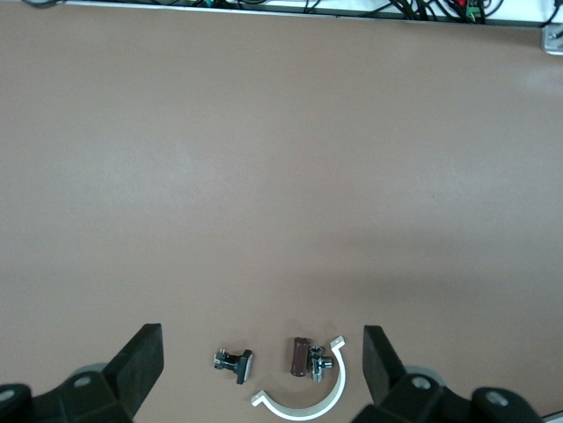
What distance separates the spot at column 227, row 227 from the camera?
60.9 centimetres
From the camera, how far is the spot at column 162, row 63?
59.4 centimetres
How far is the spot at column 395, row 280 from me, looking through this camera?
62.1 centimetres
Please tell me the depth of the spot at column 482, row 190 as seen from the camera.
62.0 centimetres
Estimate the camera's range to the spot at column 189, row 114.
59.9 centimetres
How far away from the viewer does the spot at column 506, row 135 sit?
61.7 centimetres
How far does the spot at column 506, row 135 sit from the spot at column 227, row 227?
53.4 centimetres
